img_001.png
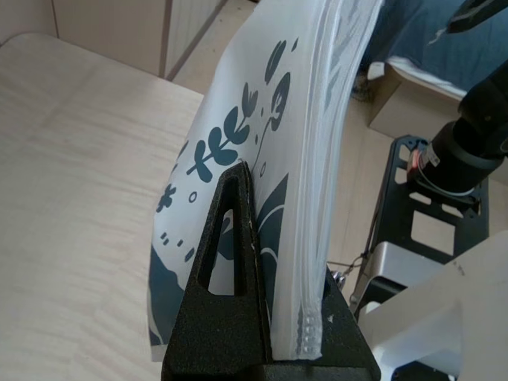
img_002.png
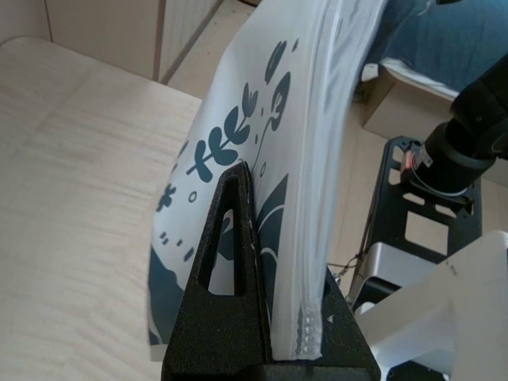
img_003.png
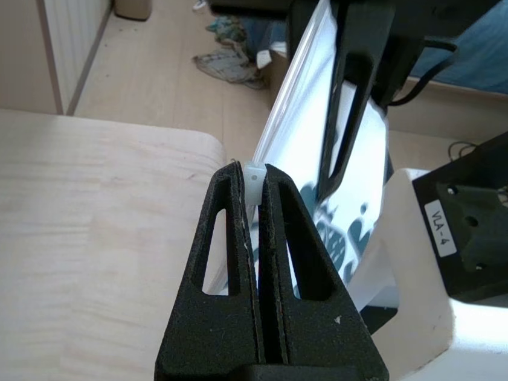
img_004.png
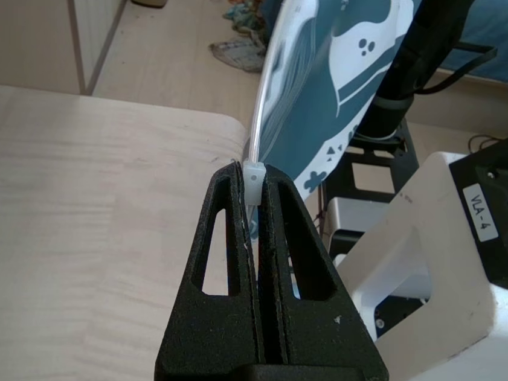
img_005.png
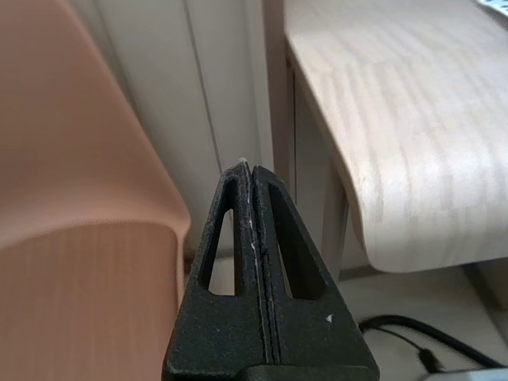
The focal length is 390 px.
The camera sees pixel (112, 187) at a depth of 63 cm.
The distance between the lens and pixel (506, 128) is 23 cm.
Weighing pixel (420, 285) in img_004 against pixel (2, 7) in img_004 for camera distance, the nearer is pixel (2, 7) in img_004.
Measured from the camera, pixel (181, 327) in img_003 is 8 cm away.
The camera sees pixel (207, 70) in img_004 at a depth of 164 cm.
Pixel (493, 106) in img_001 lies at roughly 48 cm from the camera.
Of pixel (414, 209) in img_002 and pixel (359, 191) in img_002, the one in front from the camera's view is pixel (414, 209) in img_002.
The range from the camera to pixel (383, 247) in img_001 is 52 cm.
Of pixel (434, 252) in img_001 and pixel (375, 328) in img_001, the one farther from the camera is pixel (434, 252) in img_001.
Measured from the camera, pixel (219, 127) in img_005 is 71 cm away.
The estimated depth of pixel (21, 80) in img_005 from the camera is 50 cm.
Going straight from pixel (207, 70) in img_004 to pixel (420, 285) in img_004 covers 140 cm.
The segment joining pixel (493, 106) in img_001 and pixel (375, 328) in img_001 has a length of 29 cm.
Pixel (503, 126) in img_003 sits 169 cm from the camera.
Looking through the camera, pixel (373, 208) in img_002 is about 58 cm away.
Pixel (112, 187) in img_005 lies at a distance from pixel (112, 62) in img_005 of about 20 cm.
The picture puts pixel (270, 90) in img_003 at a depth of 169 cm.
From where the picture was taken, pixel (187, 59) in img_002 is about 155 cm away.
